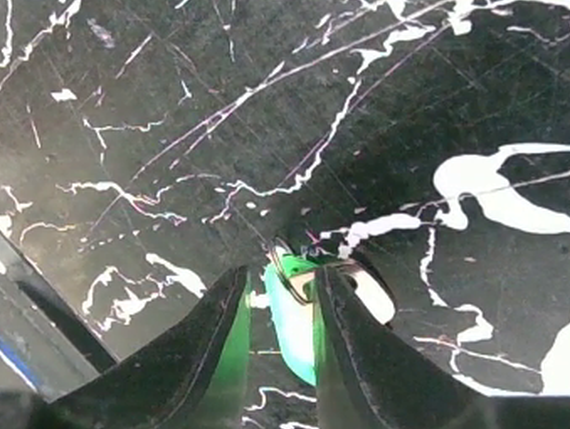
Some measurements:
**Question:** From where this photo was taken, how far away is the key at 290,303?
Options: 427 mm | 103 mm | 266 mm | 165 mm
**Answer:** 165 mm

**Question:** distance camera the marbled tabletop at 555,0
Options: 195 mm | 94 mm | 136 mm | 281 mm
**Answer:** 94 mm

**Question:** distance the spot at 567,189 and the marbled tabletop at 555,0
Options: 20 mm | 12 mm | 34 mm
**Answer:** 34 mm

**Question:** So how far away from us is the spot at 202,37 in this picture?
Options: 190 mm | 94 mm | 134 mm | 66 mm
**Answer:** 134 mm

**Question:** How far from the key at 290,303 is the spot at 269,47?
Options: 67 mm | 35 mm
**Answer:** 67 mm

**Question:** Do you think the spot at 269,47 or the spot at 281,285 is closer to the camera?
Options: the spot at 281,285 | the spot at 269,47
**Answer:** the spot at 269,47

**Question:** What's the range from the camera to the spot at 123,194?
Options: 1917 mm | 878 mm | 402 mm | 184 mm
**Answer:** 184 mm

